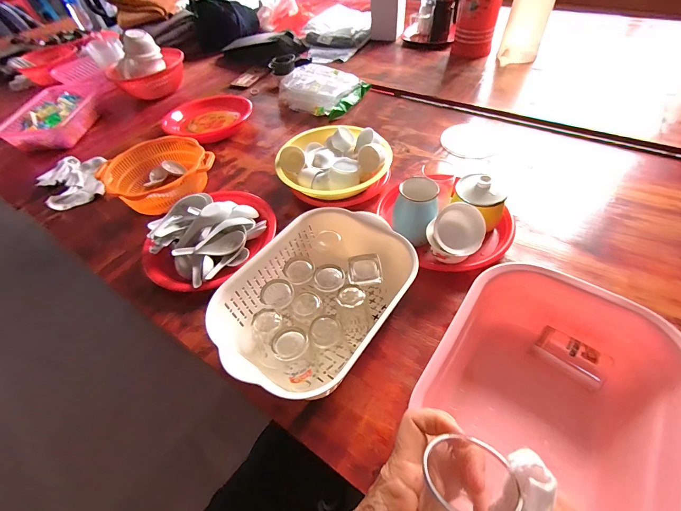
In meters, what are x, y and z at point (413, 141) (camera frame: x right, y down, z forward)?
(0.192, -0.299, 0.824)

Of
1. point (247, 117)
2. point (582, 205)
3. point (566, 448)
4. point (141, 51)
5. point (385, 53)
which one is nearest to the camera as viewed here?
point (566, 448)

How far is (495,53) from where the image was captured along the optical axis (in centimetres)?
106.5

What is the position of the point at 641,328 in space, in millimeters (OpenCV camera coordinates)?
(356, 87, 372)

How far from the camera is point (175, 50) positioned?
110.2 cm

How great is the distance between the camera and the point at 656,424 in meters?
0.327

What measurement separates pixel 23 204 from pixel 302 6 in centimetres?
137.0

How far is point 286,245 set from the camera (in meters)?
0.528

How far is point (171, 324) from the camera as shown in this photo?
0.545m

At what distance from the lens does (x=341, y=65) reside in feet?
3.729

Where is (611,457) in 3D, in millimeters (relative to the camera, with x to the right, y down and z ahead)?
(300, 224, 349)

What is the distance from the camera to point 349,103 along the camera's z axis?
3.145 ft

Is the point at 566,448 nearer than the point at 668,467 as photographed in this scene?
No

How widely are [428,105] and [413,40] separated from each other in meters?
0.512

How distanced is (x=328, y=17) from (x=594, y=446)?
1.572 m

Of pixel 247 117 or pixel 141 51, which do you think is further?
pixel 141 51

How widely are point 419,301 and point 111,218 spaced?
76.5 cm

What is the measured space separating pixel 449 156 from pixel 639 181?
15.10 inches

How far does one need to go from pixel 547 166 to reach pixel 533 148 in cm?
7.3

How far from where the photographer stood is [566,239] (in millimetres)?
590

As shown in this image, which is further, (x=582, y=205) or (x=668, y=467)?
(x=582, y=205)

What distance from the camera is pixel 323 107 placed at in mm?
916

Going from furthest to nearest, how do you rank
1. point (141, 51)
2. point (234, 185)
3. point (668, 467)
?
1. point (141, 51)
2. point (234, 185)
3. point (668, 467)
